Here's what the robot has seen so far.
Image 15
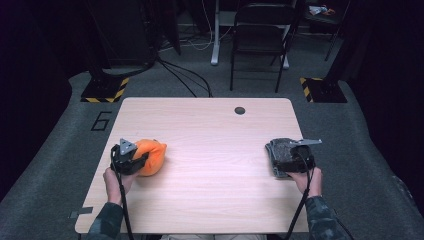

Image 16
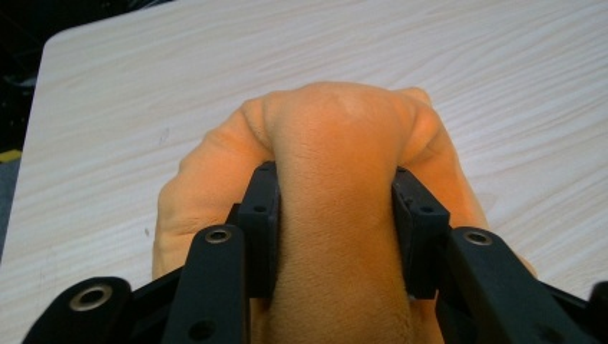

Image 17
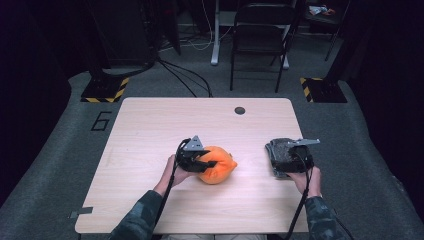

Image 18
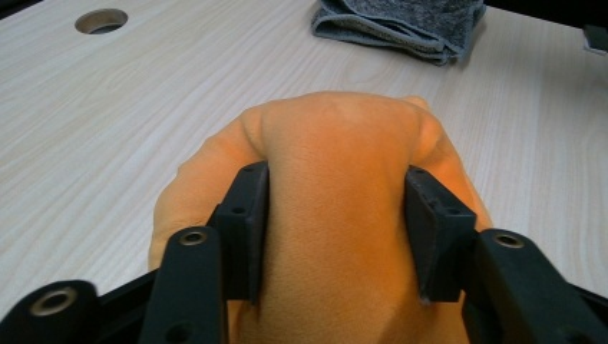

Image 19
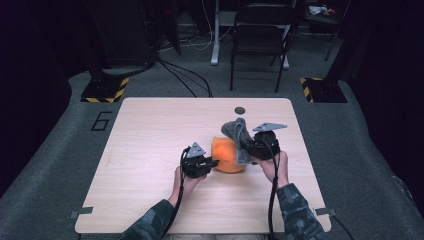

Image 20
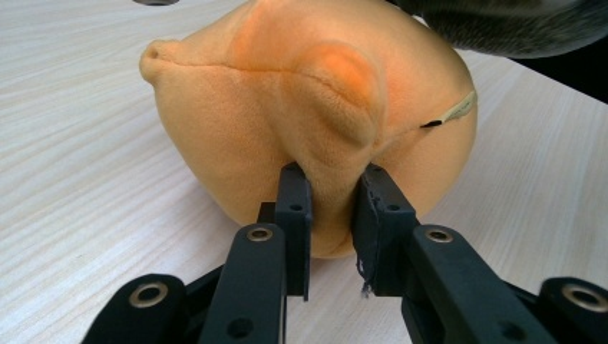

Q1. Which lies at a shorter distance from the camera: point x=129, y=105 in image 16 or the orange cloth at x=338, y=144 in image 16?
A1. The orange cloth at x=338, y=144 in image 16

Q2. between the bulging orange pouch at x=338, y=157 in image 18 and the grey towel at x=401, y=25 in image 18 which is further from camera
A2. The grey towel

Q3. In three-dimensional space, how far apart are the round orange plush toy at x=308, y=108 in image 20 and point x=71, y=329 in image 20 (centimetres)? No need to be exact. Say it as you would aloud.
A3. Thirteen centimetres

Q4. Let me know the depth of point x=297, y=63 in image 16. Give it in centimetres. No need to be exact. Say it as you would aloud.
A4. Twenty-eight centimetres

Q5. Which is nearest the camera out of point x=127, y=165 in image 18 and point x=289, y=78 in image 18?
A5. Point x=127, y=165 in image 18

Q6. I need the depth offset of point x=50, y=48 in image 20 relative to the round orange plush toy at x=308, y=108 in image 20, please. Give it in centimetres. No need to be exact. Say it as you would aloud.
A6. Fifteen centimetres

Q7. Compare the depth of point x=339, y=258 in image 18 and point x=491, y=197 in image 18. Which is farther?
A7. Point x=491, y=197 in image 18

